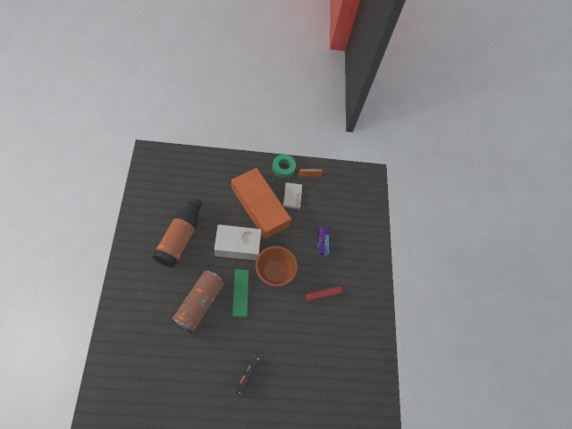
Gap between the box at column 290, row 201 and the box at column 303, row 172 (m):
0.028
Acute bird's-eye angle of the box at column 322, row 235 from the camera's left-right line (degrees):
88
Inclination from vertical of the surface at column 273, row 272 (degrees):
90
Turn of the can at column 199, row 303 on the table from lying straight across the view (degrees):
61
